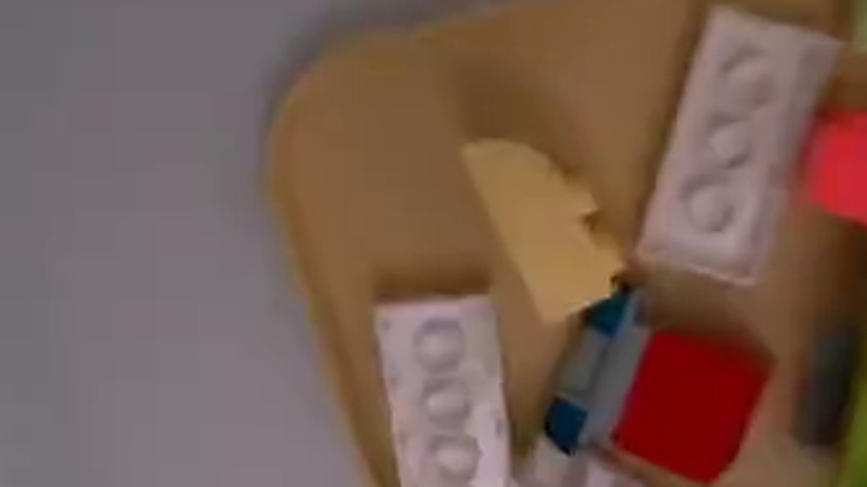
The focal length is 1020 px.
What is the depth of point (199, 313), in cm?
29.5
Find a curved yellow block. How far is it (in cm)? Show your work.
Location: (537, 209)
Opposite edges: (508, 141), (590, 304)
Size in pixels = √((590 − 508)² + (304 − 141)²) = 182 px
Physical size ≈ 4.6 cm
Depth = focal length × physical size / size in pixels = 1020 × 4.6 / 182 = 25.8 cm
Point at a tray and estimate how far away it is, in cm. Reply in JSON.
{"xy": [568, 69], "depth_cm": 27.3}
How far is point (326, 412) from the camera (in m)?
0.301
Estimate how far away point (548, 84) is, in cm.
27.4
